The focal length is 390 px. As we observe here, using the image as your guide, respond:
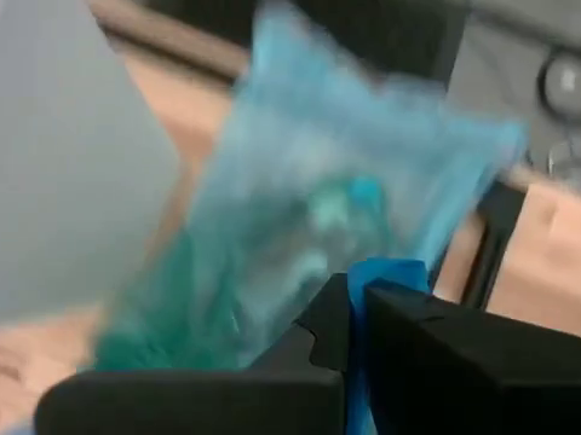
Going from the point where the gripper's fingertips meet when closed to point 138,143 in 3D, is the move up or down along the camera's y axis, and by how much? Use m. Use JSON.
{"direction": "up", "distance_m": 0.079}

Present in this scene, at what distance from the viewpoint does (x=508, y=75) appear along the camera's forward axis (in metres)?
1.337

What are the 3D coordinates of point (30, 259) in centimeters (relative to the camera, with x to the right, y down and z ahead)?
(-15.8, 2.6, 24.4)

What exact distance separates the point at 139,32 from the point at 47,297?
0.320 m

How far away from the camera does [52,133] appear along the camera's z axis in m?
0.220

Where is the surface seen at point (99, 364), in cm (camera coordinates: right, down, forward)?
(-18.6, 14.4, 38.9)

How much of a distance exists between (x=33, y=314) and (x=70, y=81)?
6.36 inches

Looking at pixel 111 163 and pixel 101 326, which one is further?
pixel 101 326

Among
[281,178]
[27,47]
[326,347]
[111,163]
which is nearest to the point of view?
[326,347]

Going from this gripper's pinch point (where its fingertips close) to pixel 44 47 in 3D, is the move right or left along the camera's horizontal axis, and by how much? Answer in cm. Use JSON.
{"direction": "left", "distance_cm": 13.6}

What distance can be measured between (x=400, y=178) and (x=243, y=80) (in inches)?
7.79

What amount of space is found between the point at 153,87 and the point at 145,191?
156mm

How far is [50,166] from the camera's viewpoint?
0.744 ft

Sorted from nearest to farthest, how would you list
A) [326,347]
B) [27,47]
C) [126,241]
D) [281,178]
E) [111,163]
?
[326,347]
[27,47]
[111,163]
[126,241]
[281,178]

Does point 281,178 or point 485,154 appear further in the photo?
point 281,178

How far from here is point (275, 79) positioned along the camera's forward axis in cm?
41.8

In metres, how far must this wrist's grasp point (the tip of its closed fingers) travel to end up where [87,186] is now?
0.227

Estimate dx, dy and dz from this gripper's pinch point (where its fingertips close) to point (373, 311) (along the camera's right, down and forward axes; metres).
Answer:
(0.001, 0.000, -0.027)

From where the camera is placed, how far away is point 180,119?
446 mm

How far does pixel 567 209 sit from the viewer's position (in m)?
0.410

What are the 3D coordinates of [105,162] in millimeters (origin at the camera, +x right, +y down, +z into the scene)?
(-130, -39, 283)

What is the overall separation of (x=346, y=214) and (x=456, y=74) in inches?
46.88

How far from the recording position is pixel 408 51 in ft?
2.370

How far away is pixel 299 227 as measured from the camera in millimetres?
400

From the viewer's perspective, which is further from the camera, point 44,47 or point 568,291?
point 568,291

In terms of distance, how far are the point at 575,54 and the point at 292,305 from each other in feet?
5.086

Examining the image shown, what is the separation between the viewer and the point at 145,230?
15.56 inches
